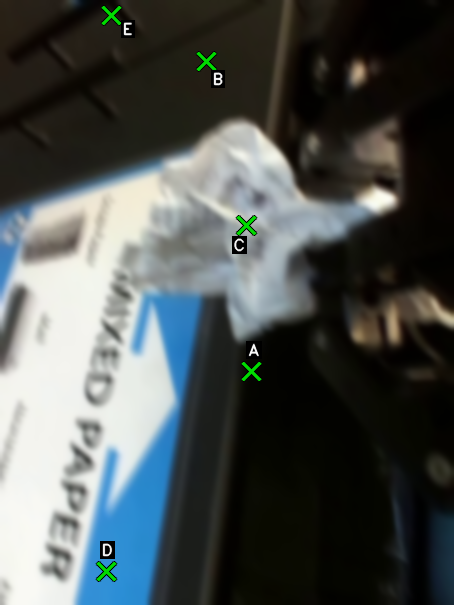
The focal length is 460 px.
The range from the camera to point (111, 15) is 38.5 cm.
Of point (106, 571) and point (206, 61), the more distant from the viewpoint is point (206, 61).
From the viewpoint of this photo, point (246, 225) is 13.6 cm away.
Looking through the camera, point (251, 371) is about 19.9 cm away.
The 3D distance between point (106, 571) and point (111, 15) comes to 39.9 cm.
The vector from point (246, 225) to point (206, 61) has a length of 19.7 cm.
